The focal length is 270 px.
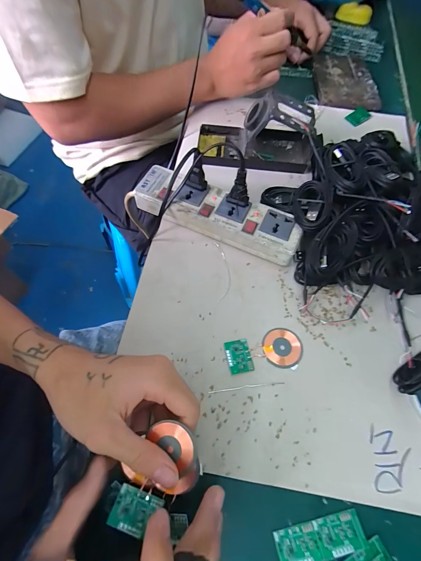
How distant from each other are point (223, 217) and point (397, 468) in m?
0.301

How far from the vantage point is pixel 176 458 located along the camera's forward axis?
196mm

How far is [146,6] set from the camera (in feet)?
1.342

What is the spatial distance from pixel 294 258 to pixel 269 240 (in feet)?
0.141

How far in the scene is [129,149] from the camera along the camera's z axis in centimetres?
52.8

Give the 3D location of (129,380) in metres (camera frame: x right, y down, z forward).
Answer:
(-0.061, 0.077, 0.196)

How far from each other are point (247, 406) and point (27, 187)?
1.497m

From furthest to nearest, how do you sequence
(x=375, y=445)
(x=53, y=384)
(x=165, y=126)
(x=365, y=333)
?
1. (x=165, y=126)
2. (x=365, y=333)
3. (x=375, y=445)
4. (x=53, y=384)

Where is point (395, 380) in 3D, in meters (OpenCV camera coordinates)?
(0.183, 0.101, 0.264)

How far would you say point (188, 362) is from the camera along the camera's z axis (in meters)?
0.272

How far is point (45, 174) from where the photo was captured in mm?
1320

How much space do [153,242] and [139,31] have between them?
0.358m

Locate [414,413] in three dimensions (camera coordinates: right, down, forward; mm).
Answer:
(198, 130, 257)

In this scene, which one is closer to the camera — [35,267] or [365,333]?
[365,333]

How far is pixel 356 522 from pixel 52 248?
1.313 meters

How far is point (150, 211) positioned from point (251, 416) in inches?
10.58

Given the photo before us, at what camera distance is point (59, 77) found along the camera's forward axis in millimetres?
332

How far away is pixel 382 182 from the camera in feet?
1.059

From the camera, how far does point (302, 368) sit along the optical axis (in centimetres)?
27.2

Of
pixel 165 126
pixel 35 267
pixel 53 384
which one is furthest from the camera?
pixel 35 267

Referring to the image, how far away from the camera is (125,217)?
56.9 cm

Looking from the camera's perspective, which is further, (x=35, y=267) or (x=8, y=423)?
(x=35, y=267)

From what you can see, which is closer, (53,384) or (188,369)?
(53,384)
